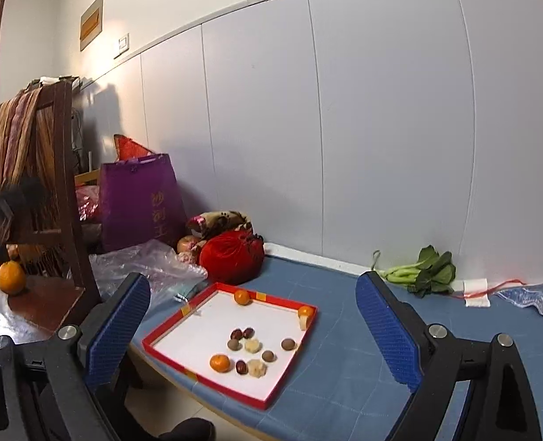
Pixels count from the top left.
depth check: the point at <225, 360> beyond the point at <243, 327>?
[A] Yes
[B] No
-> B
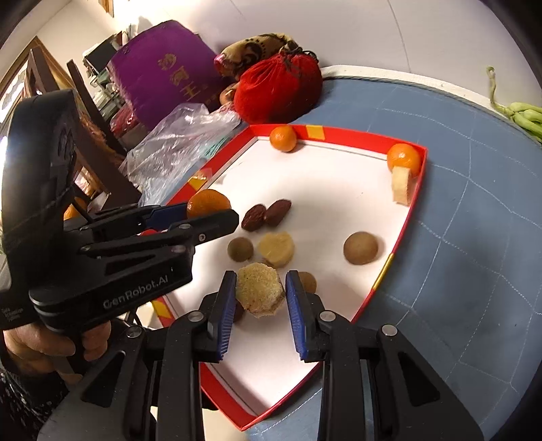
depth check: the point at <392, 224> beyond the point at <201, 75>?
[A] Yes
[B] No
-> B
